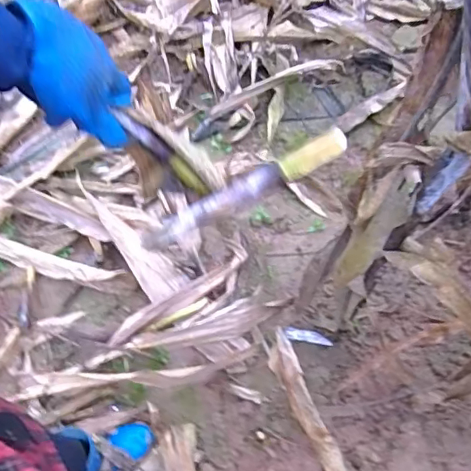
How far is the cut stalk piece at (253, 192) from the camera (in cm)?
45.2
